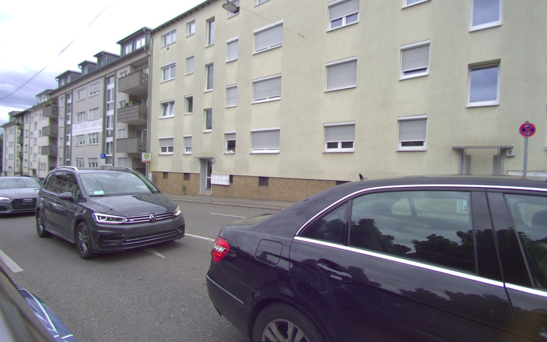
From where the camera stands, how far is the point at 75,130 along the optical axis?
3612 centimetres

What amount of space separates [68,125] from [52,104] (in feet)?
16.9

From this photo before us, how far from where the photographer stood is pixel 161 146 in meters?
23.4

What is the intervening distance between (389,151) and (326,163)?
2.99 m

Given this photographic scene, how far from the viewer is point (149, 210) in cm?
523

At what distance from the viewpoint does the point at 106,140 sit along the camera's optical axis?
101ft

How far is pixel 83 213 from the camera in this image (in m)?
4.92

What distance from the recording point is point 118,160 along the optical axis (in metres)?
28.4

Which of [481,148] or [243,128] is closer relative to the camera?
[481,148]

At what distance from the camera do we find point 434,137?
36.1ft

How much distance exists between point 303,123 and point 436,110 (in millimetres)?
5978

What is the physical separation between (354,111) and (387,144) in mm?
2113

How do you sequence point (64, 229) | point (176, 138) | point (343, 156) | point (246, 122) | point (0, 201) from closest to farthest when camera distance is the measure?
point (64, 229) < point (0, 201) < point (343, 156) < point (246, 122) < point (176, 138)

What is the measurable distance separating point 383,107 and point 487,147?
4.06 meters

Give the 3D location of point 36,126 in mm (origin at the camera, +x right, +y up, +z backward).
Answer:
(-40203, 7293, -49104)

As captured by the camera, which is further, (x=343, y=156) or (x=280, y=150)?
(x=280, y=150)

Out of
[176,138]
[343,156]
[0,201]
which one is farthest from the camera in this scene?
[176,138]

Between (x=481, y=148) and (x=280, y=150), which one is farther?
(x=280, y=150)

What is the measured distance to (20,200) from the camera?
9.83m

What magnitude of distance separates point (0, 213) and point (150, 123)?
15724 mm

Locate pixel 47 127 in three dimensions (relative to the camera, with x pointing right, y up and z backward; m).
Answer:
(-34.41, 6.45, -44.10)

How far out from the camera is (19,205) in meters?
9.77

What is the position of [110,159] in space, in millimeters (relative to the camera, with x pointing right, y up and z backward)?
(-17049, 1064, -30494)
